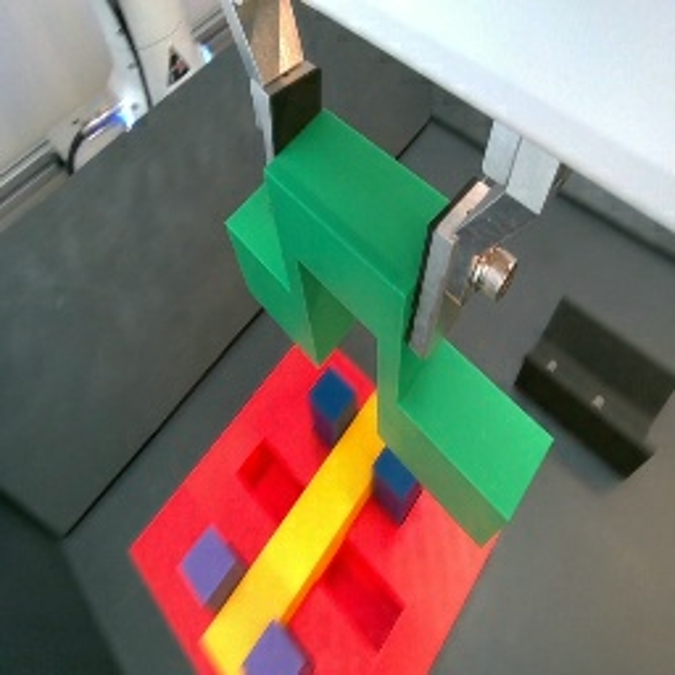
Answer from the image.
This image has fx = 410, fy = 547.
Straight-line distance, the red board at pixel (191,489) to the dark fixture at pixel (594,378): 41.6cm.
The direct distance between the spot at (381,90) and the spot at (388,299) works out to 52.1cm.
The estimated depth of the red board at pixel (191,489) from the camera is 37.4cm.
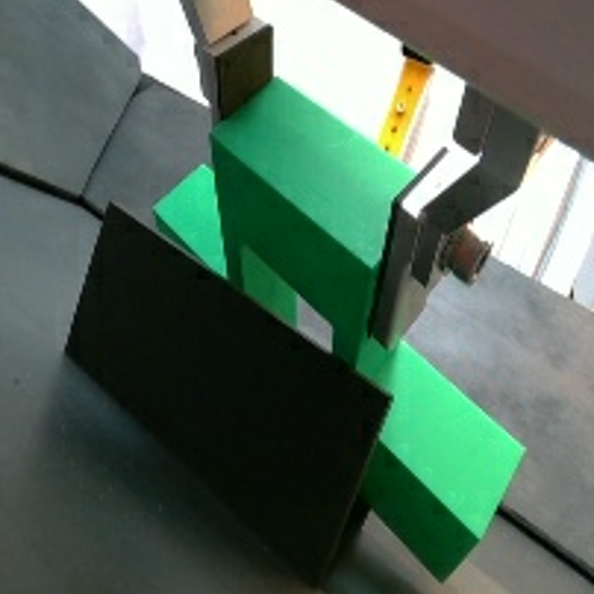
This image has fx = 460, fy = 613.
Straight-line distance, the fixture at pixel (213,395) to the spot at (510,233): 45.9cm.
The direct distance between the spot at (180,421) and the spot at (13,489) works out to 5.9cm.
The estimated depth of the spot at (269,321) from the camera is 14.7cm.
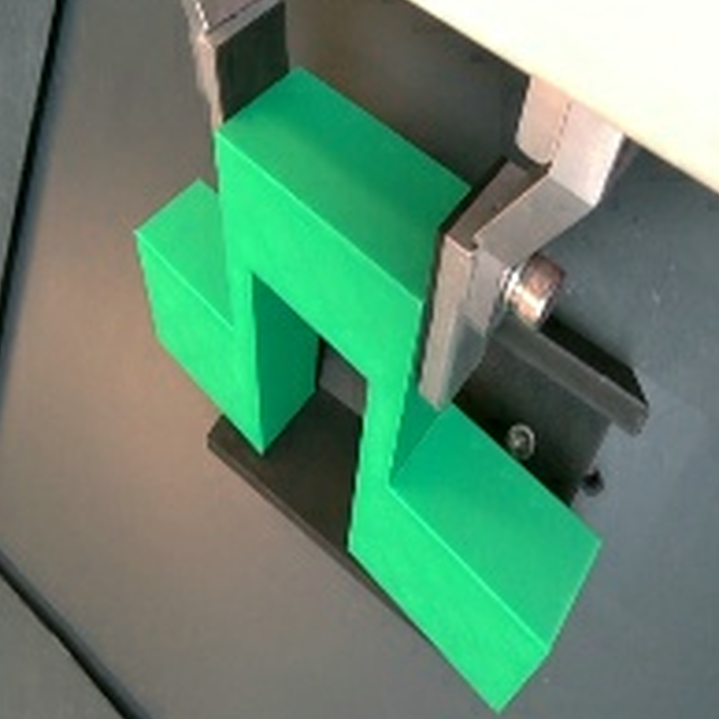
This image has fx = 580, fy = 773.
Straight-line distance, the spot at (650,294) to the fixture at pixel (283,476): 13.2cm.
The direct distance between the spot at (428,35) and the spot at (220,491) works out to 16.6cm.
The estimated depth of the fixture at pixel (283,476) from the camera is 21.0cm.
